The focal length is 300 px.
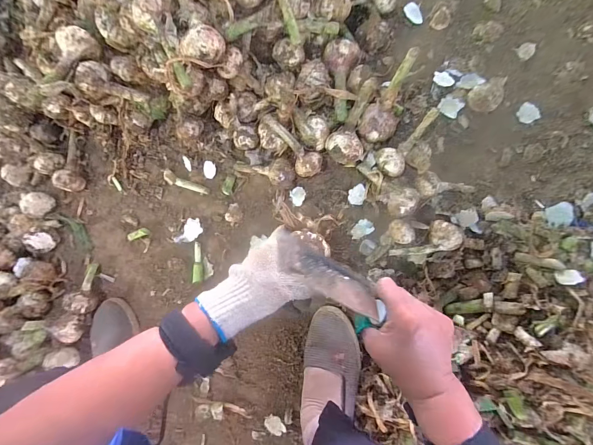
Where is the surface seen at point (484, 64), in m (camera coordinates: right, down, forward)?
(0.317, -0.267, 0.508)

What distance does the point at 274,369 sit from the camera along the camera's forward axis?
21.44 inches

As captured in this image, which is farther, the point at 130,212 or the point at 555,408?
the point at 130,212

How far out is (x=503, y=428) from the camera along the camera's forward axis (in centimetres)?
41.9

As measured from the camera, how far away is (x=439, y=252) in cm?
47.1

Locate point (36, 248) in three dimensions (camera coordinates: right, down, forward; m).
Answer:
(-0.511, 0.052, 0.591)

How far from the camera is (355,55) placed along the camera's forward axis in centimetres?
49.1

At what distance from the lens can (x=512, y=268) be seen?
18.36 inches

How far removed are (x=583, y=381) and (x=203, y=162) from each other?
2.186 feet

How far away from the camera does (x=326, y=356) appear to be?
0.49 m

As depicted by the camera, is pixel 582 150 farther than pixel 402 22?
No

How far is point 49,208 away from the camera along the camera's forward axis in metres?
0.62

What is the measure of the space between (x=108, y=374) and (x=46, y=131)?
586mm

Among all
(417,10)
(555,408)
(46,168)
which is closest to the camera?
(555,408)

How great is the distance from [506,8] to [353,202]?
0.42 metres

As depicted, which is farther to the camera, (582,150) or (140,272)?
(140,272)

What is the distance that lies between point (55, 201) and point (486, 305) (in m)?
0.82

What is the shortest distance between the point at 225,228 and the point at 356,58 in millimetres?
378

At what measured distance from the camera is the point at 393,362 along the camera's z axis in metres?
0.30

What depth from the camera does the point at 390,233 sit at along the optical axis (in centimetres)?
48.8

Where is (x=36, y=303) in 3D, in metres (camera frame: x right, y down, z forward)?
(-0.517, 0.160, 0.598)

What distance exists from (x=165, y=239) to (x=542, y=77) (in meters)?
0.73

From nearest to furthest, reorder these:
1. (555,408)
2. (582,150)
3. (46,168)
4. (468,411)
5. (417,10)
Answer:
(468,411), (555,408), (582,150), (417,10), (46,168)
